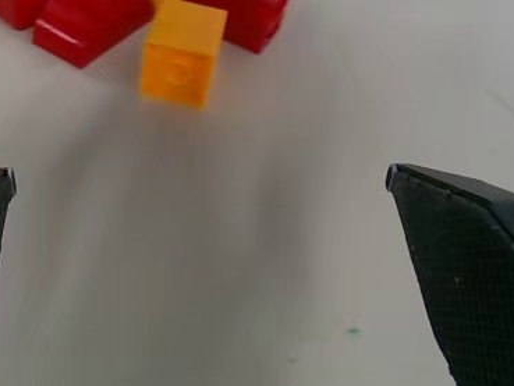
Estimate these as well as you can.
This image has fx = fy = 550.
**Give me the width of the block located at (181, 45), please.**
3.0 cm

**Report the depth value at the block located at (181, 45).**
22.8 cm

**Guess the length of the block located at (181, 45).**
4.5 cm

